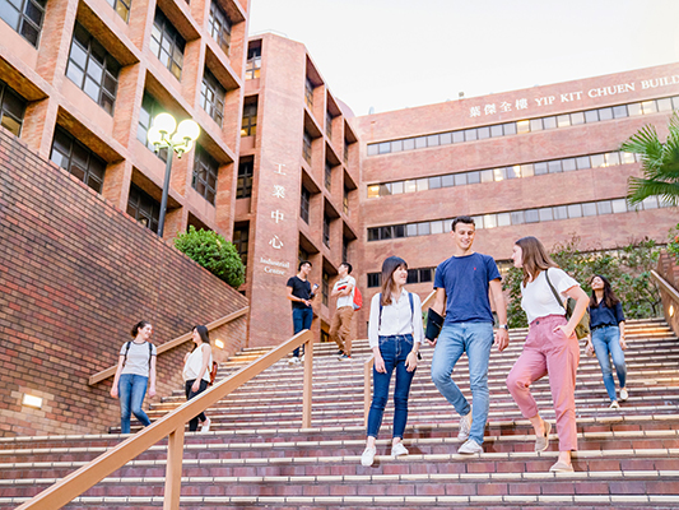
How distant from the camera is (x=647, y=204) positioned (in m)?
27.8

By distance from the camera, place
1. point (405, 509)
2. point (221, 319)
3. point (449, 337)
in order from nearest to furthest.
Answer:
point (405, 509) → point (449, 337) → point (221, 319)

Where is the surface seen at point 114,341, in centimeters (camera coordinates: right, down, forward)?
(-356, 136, 1010)

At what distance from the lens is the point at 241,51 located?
23.0m

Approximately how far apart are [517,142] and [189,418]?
29253mm

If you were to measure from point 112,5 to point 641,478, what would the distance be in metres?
16.8

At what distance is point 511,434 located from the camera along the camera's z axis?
18.0 ft

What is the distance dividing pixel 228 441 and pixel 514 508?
3297mm

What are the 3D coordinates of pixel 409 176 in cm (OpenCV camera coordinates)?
(358, -400, 3264)

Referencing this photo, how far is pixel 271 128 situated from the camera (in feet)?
79.9

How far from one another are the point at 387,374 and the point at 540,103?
28998mm

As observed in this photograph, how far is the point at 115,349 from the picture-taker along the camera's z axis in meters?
10.1

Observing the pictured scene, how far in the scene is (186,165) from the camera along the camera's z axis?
740 inches

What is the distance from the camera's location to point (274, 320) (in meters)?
21.4

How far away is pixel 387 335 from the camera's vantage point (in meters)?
5.31

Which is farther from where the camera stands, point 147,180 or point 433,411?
point 147,180

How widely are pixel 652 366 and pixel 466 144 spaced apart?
23793 mm

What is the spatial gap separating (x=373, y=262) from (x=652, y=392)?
24048 mm

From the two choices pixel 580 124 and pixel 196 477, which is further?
pixel 580 124

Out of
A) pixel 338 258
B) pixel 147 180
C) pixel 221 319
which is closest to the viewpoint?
pixel 221 319

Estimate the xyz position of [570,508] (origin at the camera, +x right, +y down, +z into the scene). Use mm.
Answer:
(1421, 1558, 3930)

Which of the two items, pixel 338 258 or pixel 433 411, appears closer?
pixel 433 411

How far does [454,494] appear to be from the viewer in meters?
4.40
